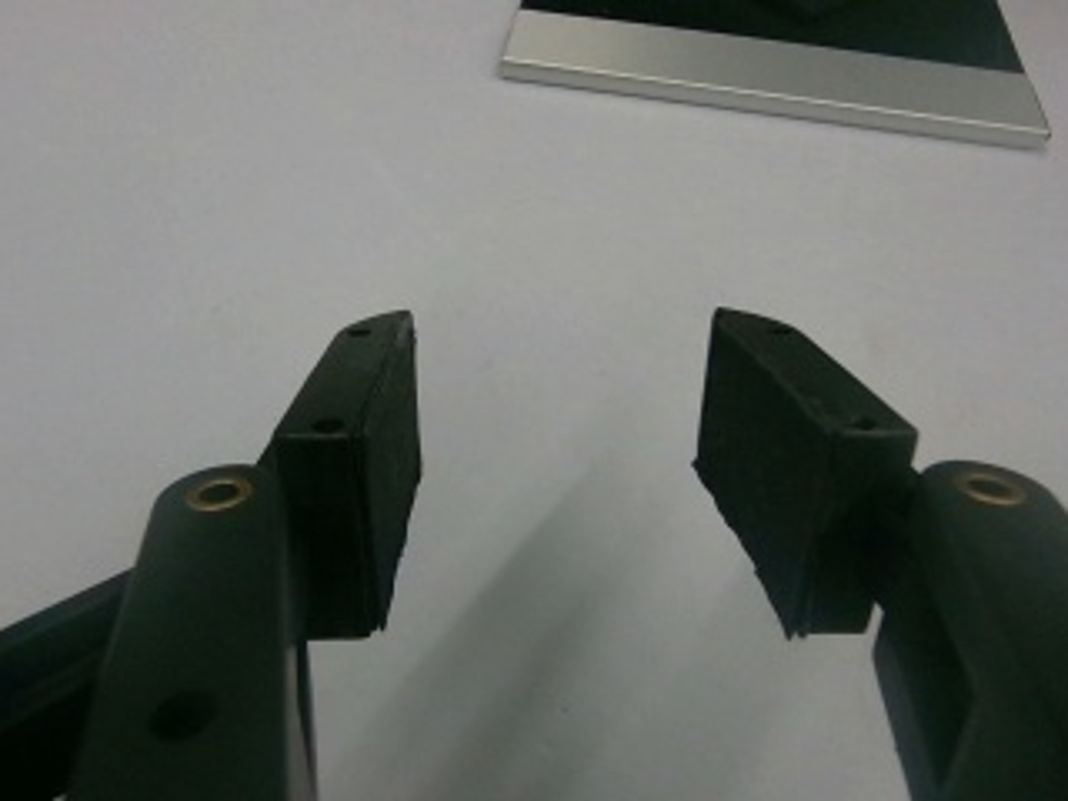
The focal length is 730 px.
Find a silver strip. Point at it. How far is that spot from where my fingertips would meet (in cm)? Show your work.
Where the fingertips would meet: at (549, 369), depth ≈ 10.8 cm
Silver strip: at (946, 101), depth ≈ 21.8 cm
Ahead = object depth - fingertip depth = 21.8 - 10.8 = 11.0 cm
Right of the fingertips ≈ 12.5 cm
Down from the fingertips ≈ -8.6 cm
Total distance = √(ahead² + right² + down²) = √(11.0² + 12.5² + (-8.6)²) = 18.7 cm
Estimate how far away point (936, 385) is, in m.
0.16
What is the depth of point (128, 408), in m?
0.15
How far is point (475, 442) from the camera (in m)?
0.15
